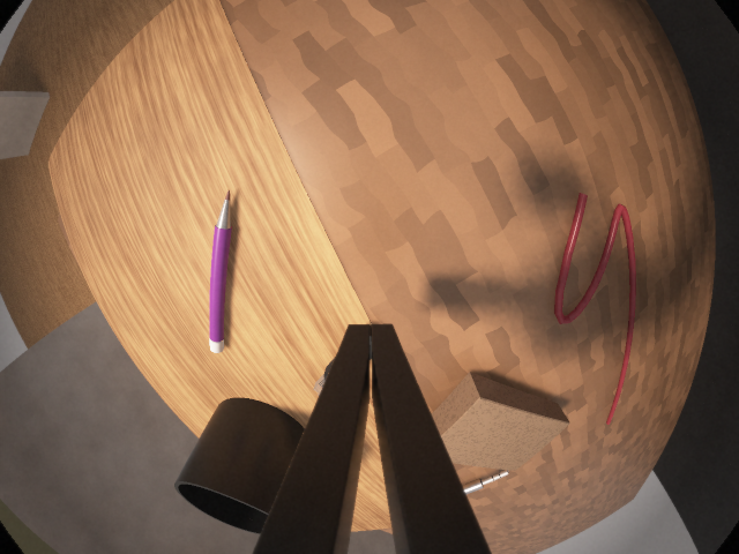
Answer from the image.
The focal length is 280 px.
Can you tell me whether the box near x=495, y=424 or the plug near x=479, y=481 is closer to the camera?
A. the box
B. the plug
A
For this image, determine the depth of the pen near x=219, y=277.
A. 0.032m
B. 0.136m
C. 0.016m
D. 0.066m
B
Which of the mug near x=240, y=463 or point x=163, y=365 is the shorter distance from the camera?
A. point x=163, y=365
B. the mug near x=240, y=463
B
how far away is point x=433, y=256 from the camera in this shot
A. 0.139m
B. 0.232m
A
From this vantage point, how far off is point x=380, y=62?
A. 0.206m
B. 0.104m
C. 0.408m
B
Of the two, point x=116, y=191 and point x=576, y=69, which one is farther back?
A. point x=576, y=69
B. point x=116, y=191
B
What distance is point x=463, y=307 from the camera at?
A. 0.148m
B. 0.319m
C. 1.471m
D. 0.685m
A
